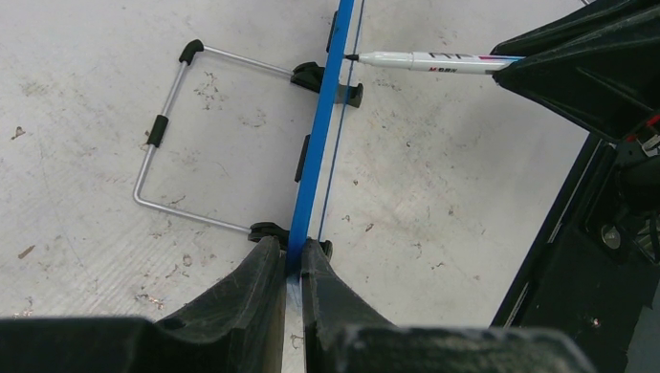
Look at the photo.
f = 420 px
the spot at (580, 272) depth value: 46.8 cm.
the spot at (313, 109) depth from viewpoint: 40.4 cm.
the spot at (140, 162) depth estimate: 32.8 cm.
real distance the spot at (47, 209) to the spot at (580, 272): 52.3 cm.
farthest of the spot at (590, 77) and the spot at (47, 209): The spot at (47, 209).
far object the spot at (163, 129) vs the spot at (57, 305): The spot at (163, 129).
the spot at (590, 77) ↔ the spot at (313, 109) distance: 23.6 cm.
